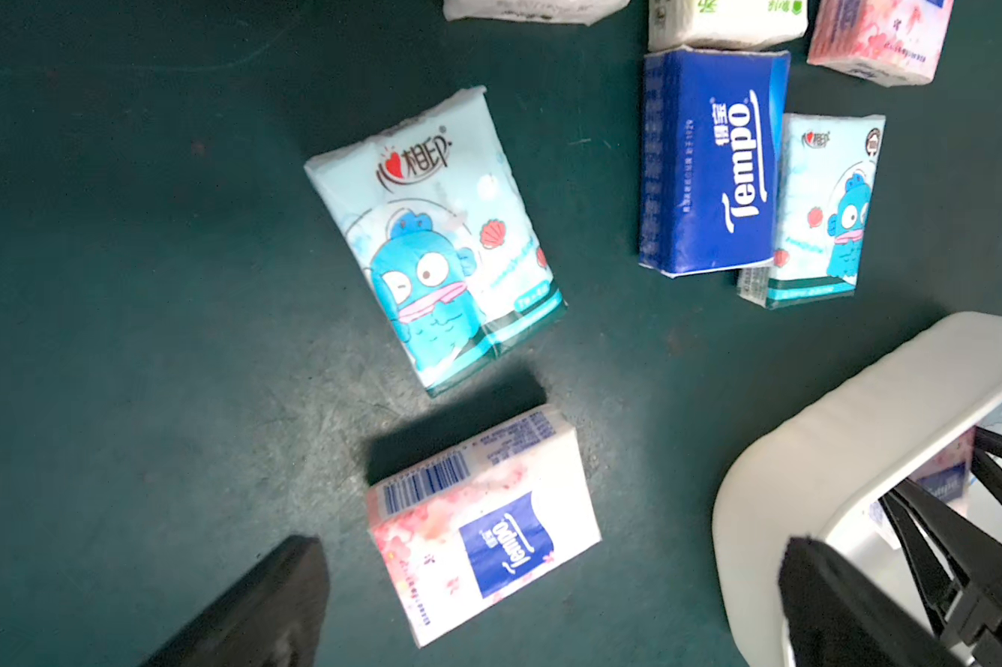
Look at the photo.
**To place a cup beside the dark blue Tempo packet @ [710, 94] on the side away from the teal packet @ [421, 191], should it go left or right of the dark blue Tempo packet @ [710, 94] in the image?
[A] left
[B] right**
[B]

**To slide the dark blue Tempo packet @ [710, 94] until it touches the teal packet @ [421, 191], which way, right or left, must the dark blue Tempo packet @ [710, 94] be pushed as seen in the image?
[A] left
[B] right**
[A]

